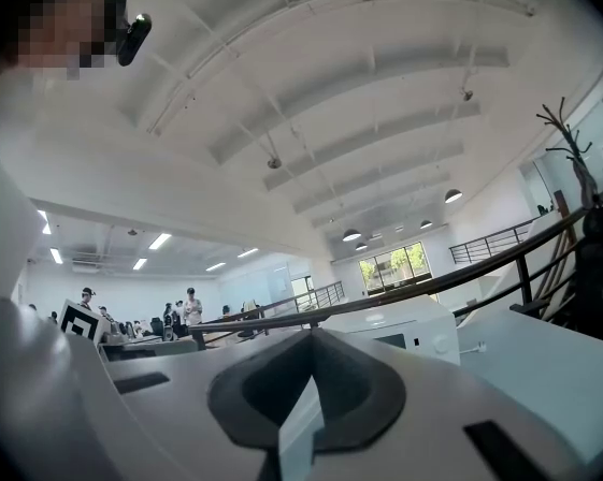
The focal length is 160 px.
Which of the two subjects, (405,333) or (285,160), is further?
(285,160)

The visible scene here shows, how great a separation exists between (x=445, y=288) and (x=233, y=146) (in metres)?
3.253

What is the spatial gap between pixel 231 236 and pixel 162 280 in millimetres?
4166

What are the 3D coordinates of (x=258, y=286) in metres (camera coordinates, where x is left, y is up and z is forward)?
(1.482, -1.550, 5.348)

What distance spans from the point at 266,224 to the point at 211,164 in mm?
1689

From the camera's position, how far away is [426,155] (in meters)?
3.689

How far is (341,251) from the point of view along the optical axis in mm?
6072

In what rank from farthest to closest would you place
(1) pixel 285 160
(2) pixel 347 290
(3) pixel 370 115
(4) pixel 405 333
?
(2) pixel 347 290 > (1) pixel 285 160 > (3) pixel 370 115 > (4) pixel 405 333

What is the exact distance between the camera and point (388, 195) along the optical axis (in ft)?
16.572

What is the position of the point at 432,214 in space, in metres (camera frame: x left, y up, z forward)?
(-5.153, 1.116, 5.283)

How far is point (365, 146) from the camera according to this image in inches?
122.68

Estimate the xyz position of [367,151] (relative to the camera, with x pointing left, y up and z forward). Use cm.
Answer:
(-154.8, 216.1, 349.1)

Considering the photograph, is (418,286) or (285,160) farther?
(285,160)

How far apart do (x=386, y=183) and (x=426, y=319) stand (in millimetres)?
5204

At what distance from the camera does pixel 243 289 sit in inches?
210.78

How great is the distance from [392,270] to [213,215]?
571.7 centimetres

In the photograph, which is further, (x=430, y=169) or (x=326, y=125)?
(x=430, y=169)

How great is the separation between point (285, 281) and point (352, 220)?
3514 mm

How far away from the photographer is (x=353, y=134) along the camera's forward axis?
3.028 metres

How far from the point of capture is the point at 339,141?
3.170m

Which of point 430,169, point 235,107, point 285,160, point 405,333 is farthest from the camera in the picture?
point 430,169

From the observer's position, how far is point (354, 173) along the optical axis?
13.931 ft

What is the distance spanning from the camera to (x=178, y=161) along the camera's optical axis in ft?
6.727
